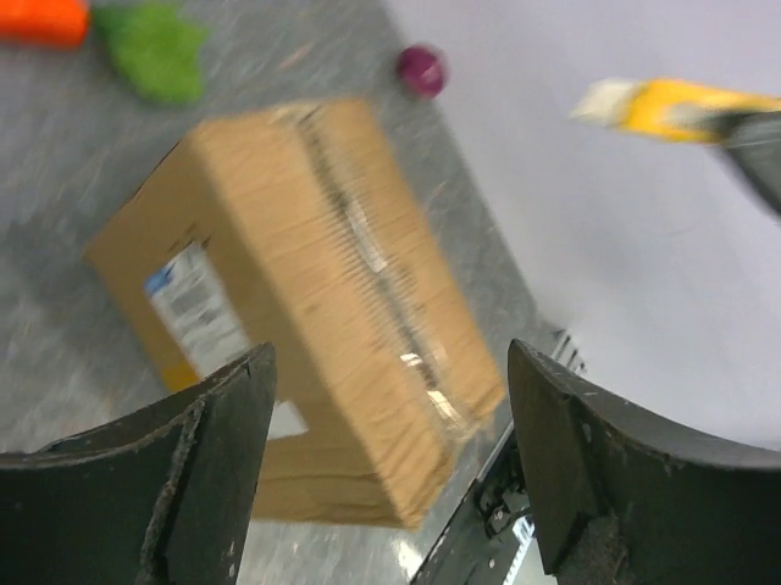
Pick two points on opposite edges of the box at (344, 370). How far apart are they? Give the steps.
Real size ≈ 24.4 cm
Edges: (195, 129), (429, 506)
Size in pixels = sqrt((429 - 195)^2 + (506 - 129)^2) = 444 px
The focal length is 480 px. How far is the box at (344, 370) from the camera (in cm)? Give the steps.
Distance from the camera = focal length * real size / size in pixels = 480 * 24.4 / 444 = 26.4 cm
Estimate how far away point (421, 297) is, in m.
0.332
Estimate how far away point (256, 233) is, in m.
0.244
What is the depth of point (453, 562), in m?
0.519
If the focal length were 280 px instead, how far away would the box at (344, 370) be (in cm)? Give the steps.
Distance from the camera = focal length * real size / size in pixels = 280 * 24.4 / 444 = 15.4 cm
